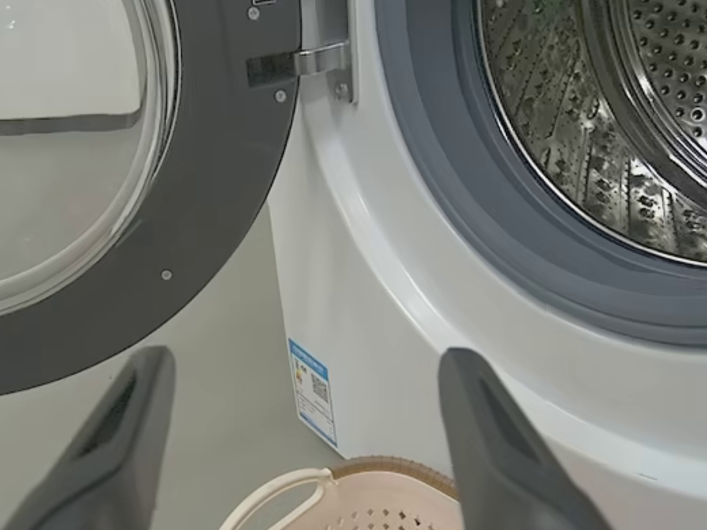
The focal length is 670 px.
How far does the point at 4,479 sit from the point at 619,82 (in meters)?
0.677

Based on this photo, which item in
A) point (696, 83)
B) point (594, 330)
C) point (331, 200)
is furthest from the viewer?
point (696, 83)

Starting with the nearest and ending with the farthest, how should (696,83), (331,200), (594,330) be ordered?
(594,330), (331,200), (696,83)

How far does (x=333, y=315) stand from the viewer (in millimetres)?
530

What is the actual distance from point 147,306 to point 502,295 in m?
0.228

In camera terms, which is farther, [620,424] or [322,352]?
[322,352]

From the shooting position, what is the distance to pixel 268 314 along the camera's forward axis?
2.812 feet

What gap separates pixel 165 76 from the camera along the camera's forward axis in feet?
1.209

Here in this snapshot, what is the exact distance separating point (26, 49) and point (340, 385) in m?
0.358

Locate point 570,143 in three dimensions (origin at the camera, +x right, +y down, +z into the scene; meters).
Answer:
(0.176, -0.099, 0.560)

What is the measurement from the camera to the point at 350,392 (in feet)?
1.829

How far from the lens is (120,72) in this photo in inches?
13.90

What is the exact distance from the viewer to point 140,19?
1.141ft

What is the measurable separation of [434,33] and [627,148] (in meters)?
0.258

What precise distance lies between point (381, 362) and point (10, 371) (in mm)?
259

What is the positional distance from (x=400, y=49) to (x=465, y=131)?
6.4 centimetres

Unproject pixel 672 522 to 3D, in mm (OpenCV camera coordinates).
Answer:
(158, 128, 347)

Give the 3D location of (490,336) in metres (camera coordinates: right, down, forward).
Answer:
(0.084, 0.044, 0.423)

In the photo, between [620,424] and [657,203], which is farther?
[657,203]

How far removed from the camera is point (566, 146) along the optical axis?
558 mm

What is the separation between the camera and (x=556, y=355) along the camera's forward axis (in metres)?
0.390

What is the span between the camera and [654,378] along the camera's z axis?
345 millimetres
